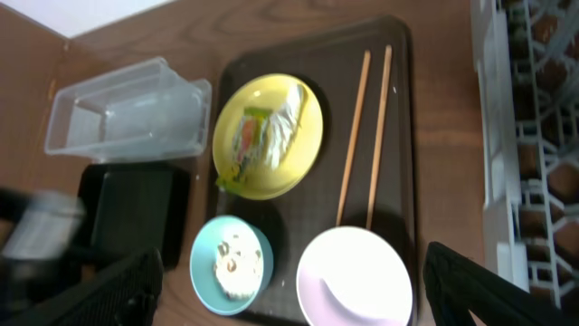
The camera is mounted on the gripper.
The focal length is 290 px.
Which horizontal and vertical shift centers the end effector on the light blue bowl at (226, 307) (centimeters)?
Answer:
left 8.1 cm and down 26.4 cm
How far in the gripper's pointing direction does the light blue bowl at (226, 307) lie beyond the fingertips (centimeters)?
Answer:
19.9 cm
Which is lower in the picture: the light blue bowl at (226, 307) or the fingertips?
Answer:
the light blue bowl at (226, 307)
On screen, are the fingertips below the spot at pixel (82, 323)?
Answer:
no
